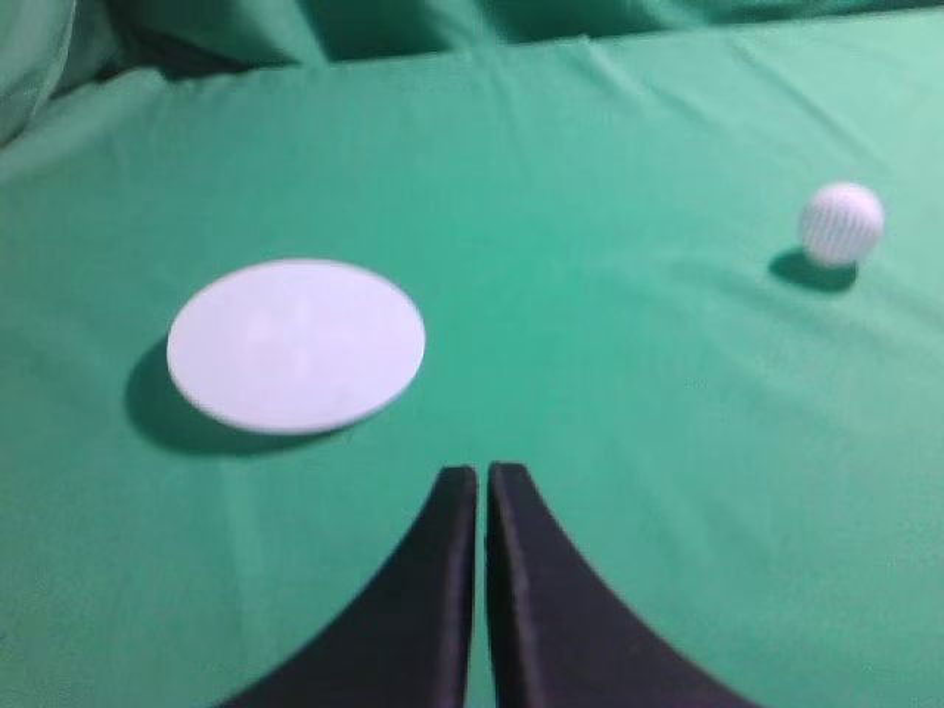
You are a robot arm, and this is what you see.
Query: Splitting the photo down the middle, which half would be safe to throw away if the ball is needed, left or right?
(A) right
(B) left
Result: B
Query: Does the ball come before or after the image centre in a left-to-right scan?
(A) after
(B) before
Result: A
